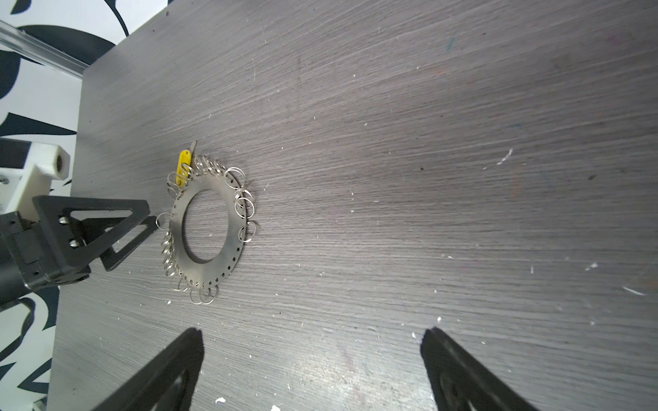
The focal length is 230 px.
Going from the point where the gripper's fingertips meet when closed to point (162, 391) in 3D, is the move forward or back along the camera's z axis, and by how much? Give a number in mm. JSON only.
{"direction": "back", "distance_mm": 24}

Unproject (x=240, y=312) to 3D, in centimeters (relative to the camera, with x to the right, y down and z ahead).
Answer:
(-8.0, 10.6, 24.9)

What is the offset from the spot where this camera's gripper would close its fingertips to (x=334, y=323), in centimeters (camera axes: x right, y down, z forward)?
(1.9, 4.3, 10.3)

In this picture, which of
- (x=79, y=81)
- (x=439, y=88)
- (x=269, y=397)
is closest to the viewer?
(x=439, y=88)

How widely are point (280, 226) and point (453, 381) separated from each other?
18.1 centimetres

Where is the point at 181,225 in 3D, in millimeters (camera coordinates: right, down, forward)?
(-181, 22, 313)

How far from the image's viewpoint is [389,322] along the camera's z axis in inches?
6.95

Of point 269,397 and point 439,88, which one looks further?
point 269,397

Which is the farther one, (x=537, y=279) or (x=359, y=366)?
(x=359, y=366)

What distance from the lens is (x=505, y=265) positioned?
147 mm

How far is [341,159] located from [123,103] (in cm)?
47.0

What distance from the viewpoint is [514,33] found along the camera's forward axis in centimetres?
15.7

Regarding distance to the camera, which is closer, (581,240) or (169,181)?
(581,240)

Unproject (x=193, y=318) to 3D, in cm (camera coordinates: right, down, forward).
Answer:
(-14.9, 12.7, 28.4)

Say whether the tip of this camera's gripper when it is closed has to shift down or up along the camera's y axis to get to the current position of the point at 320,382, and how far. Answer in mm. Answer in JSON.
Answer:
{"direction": "down", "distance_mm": 90}

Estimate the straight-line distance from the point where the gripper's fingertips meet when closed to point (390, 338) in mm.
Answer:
109

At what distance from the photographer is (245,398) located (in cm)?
23.4

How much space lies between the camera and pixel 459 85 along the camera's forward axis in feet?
0.557

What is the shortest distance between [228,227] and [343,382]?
18.6cm

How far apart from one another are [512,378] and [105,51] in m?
0.855

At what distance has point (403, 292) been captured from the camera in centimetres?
17.4

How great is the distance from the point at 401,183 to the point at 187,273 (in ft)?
0.910

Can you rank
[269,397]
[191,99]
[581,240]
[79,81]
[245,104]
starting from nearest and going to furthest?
[581,240] < [269,397] < [245,104] < [191,99] < [79,81]

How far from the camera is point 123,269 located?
0.376 m

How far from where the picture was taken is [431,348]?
8.8 centimetres

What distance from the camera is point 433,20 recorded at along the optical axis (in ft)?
0.601

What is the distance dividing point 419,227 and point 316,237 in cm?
8.8
